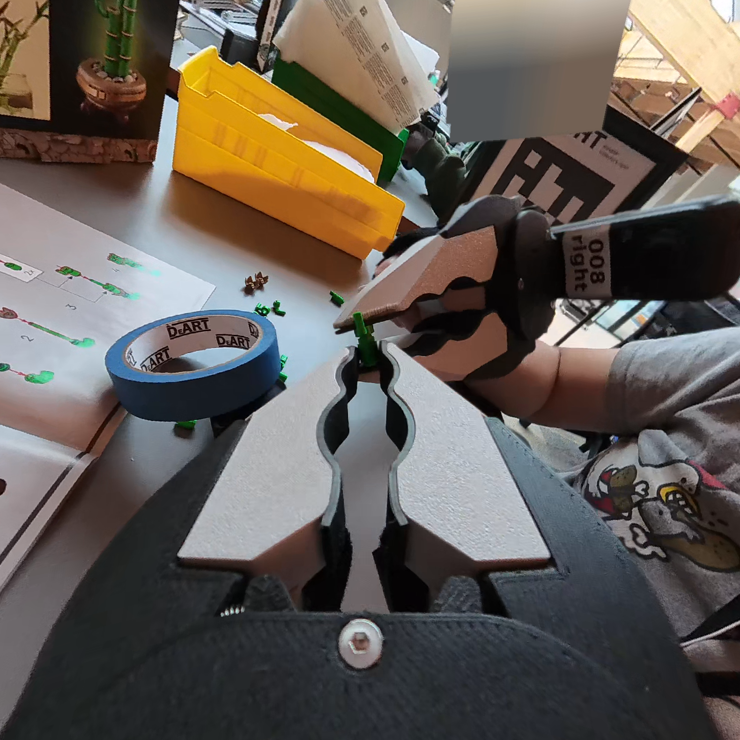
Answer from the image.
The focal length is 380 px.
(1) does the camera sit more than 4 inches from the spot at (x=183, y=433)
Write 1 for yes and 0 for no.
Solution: 1
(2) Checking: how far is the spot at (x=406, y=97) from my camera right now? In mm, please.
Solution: 714 millimetres
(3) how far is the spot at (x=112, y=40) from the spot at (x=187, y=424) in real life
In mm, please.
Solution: 346 millimetres
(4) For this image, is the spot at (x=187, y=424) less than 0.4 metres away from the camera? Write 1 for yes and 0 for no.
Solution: 1
